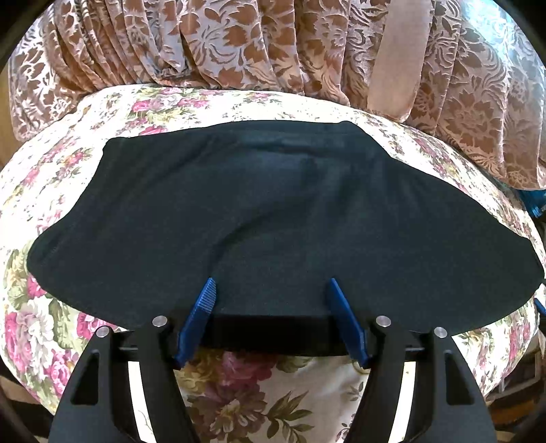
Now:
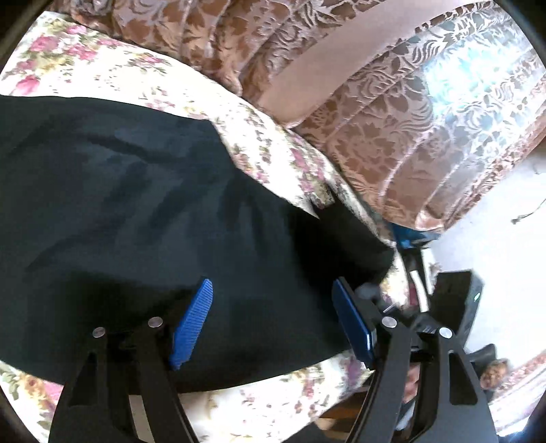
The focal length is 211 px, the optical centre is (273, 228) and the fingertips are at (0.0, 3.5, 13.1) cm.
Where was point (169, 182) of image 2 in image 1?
[341, 167]
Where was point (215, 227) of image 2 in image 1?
[385, 200]
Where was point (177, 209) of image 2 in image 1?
[353, 188]
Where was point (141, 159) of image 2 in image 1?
[308, 155]
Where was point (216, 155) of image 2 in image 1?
[367, 144]
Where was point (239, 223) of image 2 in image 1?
[404, 195]
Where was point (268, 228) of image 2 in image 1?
[426, 198]
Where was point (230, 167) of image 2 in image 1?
[381, 151]
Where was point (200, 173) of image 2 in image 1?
[360, 159]
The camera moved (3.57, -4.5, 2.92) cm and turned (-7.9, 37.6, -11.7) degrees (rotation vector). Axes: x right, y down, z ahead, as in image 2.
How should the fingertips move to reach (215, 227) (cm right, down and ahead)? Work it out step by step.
Same point in image 1: (385, 200)
Lens distortion: large, but it has little effect on this depth
Corrected for the turn = (385, 200) rotated by (7.9, -37.6, 11.7) degrees = (244, 181)
Parallax in y = 181 - 227 = -46 px
Pixels from centre = 181 - 228 = -47 px
Depth = (focal length * move down - pixels from centre * move ahead) / parallax = (211 * (-4.5) - (-47) * 2.92) / (-46) = (-949.5 - (-137.24)) / (-46) = -812.26 / (-46) = 17.7 cm
Right of the camera: about -5.0 cm
Down from the camera: about 0.0 cm
Offset = (right, down, depth) - fingertips = (-5.0, 0.0, 17.7) - (0.0, 3.5, 13.1) = (-5.0, -3.5, 4.6) cm
If I closed now, would that point be between the fingertips? no
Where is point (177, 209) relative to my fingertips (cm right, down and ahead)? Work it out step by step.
Same point in image 1: (353, 188)
Lens distortion: small
Corrected for the turn = (353, 188) rotated by (7.9, -37.6, 11.7) degrees = (220, 161)
Parallax in y = 161 - 209 = -48 px
Pixels from centre = 161 - 228 = -67 px
Depth = (focal length * move down - pixels from centre * move ahead) / parallax = (211 * (-4.5) - (-67) * 2.92) / (-48) = (-949.5 - (-195.64)) / (-48) = -753.86 / (-48) = 15.7 cm
Right of the camera: about -7.7 cm
Down from the camera: about -1.5 cm
Offset = (right, down, depth) - fingertips = (-7.7, -1.5, 15.7) - (0.0, 3.5, 13.1) = (-7.7, -5.0, 2.6) cm
If I closed now, would that point be between the fingertips? no
